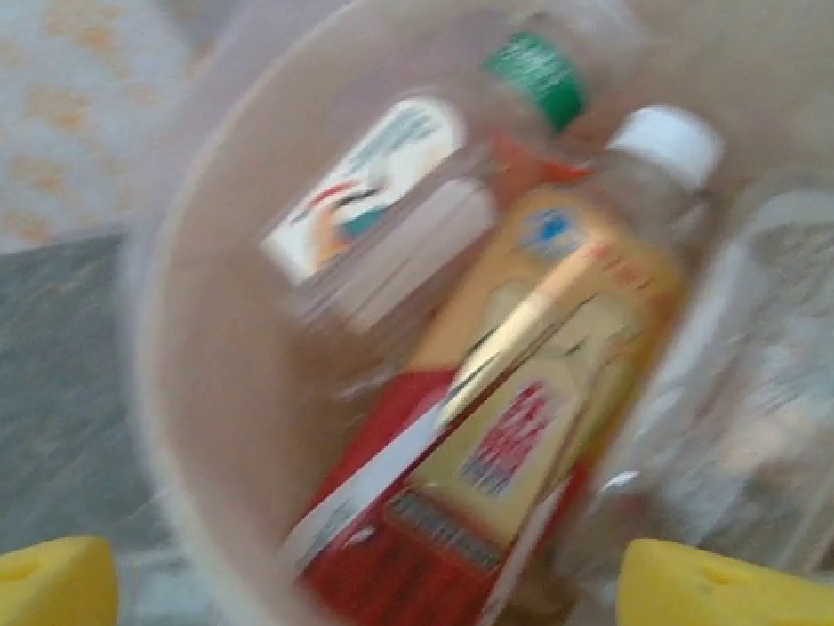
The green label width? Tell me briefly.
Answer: Looks like 1.9 centimeters.
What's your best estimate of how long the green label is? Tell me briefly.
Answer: I'd put the green label at 3.7 centimeters.
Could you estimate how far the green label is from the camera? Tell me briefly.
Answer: About 24.4 centimeters.
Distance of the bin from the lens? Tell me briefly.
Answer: It's roughly 23.3 centimeters from the lens.
